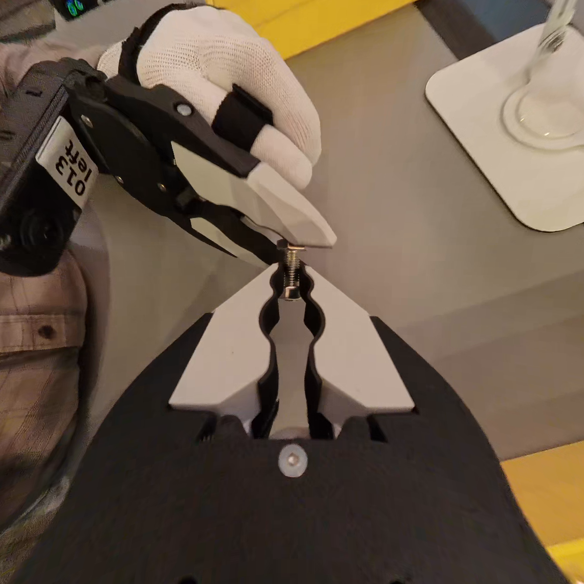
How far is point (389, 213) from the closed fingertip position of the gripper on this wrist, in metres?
0.170

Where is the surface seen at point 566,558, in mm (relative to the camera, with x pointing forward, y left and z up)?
(179, -200, -195)

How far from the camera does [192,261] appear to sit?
0.972 feet

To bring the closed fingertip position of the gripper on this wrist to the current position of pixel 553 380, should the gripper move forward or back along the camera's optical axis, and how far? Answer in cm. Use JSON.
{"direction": "forward", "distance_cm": 5.4}

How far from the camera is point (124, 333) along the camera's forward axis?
0.951 feet

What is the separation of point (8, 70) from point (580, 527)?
1.654 ft

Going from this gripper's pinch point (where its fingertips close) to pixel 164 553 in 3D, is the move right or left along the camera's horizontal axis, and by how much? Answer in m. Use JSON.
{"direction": "left", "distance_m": 0.020}

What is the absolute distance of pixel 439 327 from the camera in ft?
0.760

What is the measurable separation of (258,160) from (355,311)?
0.272 feet

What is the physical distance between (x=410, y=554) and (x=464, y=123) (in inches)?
14.37

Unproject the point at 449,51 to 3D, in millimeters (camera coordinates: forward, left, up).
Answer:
(298, -192, 293)

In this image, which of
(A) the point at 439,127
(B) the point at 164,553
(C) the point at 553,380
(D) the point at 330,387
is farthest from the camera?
(A) the point at 439,127

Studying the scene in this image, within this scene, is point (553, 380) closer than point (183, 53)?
No

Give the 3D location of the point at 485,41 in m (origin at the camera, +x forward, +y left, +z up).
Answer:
(0.292, -0.231, 0.299)

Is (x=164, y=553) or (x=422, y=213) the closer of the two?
(x=164, y=553)

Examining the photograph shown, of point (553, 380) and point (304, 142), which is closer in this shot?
point (304, 142)

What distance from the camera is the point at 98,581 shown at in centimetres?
3.6

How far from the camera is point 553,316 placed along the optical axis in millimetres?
217

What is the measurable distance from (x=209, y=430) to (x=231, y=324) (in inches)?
1.45

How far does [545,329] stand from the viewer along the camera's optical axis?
0.216 meters

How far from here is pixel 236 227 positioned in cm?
16.6

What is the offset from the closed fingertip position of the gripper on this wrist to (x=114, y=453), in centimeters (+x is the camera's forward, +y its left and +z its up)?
(-9.9, 3.9, -5.0)

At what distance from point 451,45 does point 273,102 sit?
34.1cm

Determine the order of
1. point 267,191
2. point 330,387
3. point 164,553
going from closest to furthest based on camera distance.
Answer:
point 164,553 < point 330,387 < point 267,191

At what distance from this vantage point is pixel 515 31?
28.8cm

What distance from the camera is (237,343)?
0.268 feet

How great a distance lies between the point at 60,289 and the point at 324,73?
408 millimetres
